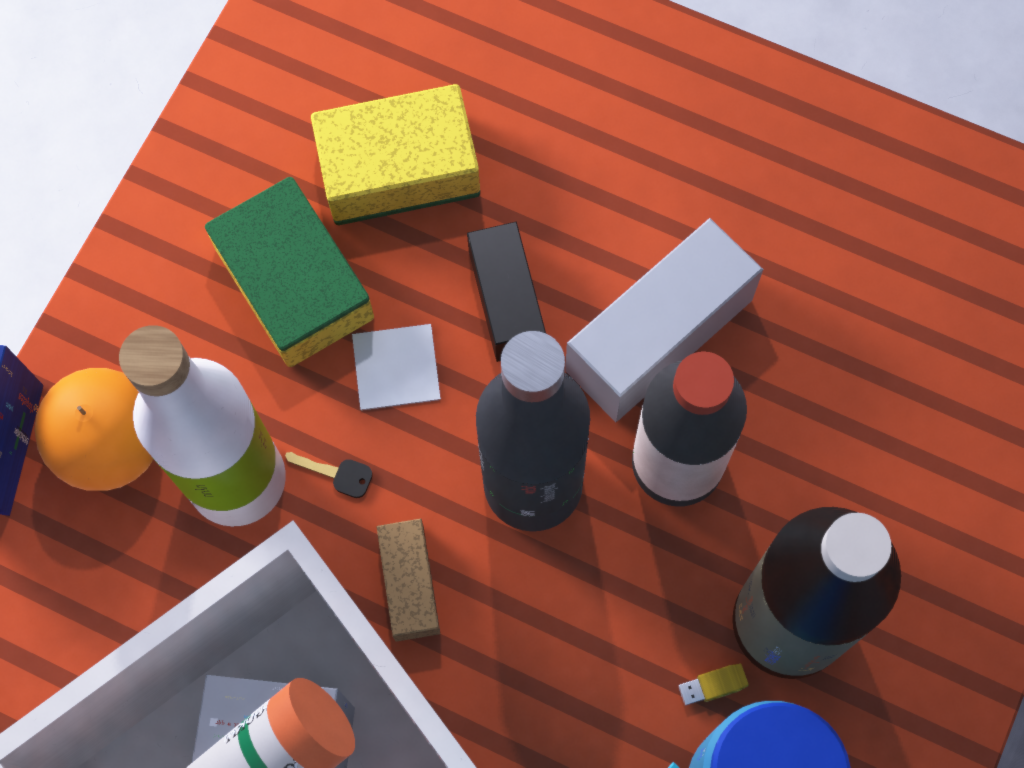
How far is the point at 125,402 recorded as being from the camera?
94.0 cm

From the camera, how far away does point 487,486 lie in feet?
3.063

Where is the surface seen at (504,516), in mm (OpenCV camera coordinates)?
(-4, 78, 962)

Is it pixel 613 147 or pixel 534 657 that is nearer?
pixel 534 657

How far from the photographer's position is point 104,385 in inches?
37.08

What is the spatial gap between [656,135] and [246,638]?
410 millimetres

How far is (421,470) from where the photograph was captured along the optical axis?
98.9 cm

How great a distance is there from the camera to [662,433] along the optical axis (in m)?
0.870

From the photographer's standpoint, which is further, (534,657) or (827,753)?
(534,657)

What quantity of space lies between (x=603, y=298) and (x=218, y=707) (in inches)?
13.73

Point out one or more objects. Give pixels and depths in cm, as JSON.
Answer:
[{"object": "block", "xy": [662, 318], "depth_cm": 95.8}]

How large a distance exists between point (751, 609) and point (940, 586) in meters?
0.149

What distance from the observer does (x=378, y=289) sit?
3.362 ft

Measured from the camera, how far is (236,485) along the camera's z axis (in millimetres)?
903

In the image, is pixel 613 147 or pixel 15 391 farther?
pixel 613 147

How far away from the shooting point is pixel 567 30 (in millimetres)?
1079

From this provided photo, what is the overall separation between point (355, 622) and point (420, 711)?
5.7cm

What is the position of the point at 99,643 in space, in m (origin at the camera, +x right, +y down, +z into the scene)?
(-0.242, 0.152, 0.959)
